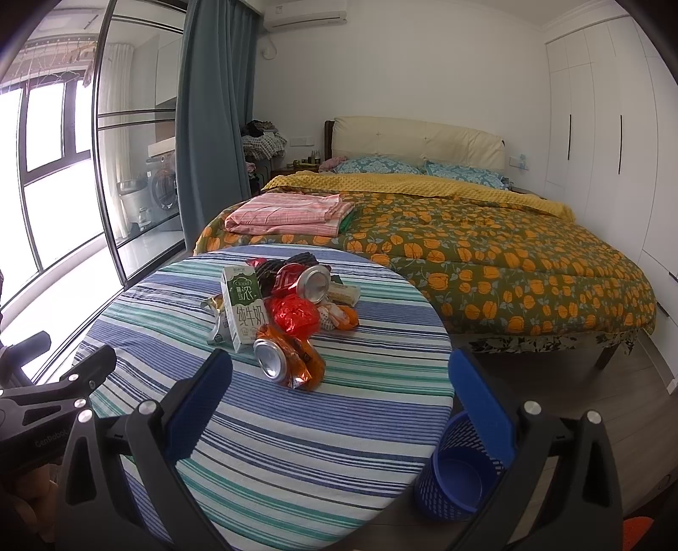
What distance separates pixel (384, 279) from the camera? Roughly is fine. That's 52 centimetres.
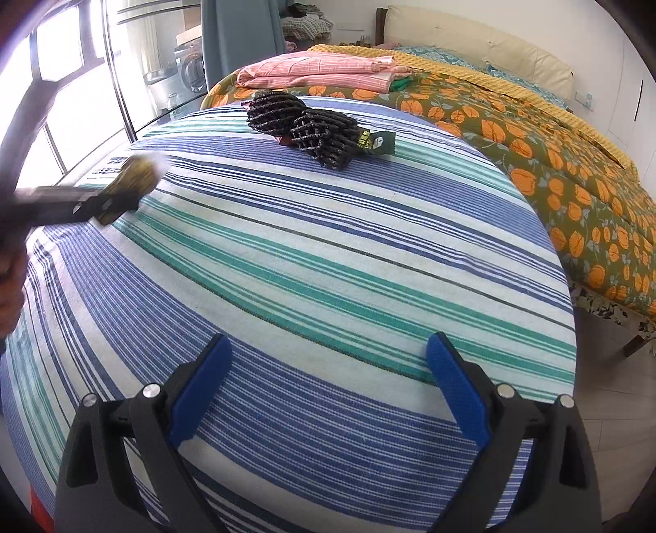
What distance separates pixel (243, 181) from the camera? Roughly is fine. That's 20 centimetres.
